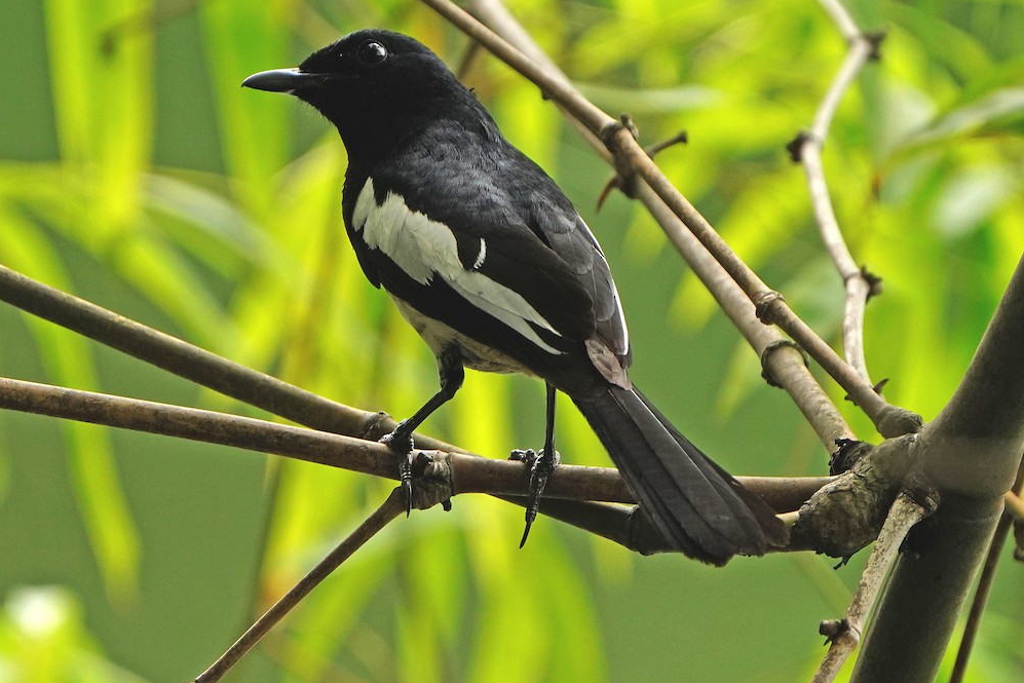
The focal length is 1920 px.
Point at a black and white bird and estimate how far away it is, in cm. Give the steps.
Position in the image: (501, 277)
Edge pixels: (320, 51), (727, 558)
Size in the image = sqrt((727 - 320)**2 + (558 - 51)**2) = 650 px
Physical size ~ 18.5 cm
Distance from the camera = focal length * physical size / size in the image = 1920 * 18.5 / 650 = 54.6 cm
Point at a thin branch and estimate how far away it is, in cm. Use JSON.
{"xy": [814, 167], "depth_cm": 54.5}
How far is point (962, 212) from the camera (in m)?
0.621
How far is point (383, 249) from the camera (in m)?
0.559
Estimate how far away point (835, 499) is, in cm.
42.9
